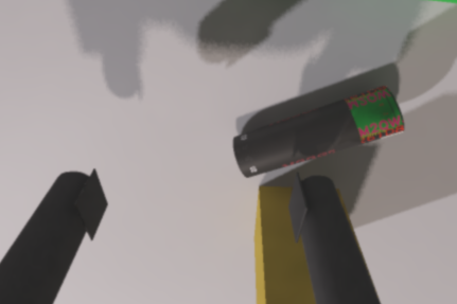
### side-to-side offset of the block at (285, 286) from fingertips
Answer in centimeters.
About 3 cm right.

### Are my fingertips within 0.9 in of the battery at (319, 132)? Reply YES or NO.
NO

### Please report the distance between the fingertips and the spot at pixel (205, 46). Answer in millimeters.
approx 57 mm

